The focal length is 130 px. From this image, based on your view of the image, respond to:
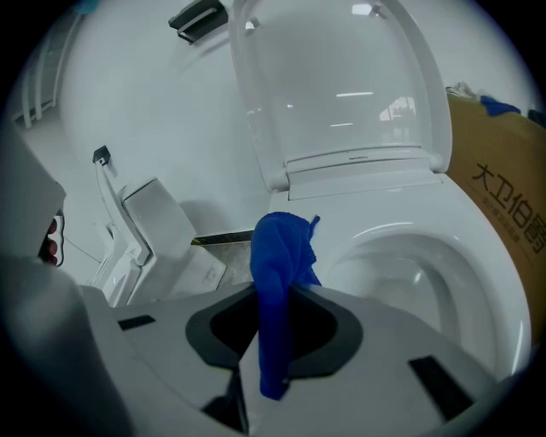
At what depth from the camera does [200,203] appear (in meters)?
0.693

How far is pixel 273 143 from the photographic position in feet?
0.783

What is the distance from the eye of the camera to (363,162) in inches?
7.55

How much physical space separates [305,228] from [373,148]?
0.238 metres

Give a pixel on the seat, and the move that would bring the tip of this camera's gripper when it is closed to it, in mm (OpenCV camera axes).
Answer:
(385, 213), offset (161, -61, 43)

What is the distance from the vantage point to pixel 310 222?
0.585 feet

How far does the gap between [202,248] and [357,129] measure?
813 millimetres

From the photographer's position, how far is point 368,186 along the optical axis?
0.185 m

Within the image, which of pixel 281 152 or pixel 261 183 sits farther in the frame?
pixel 261 183

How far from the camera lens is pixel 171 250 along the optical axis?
0.429 metres

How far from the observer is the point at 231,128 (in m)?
0.407

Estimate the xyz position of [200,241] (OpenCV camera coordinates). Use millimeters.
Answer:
(-641, 190, 995)

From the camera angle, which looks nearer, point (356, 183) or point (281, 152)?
point (356, 183)

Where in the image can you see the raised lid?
(341, 85)

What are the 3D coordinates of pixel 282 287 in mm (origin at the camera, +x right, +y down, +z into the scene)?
(6, 53, 94)

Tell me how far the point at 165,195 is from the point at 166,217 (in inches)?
3.48

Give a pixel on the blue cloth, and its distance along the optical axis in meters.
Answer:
(280, 255), 0.098 meters

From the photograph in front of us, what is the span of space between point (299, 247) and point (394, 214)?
155mm

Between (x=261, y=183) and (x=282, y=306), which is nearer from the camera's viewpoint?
(x=282, y=306)

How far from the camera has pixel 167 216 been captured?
428 millimetres
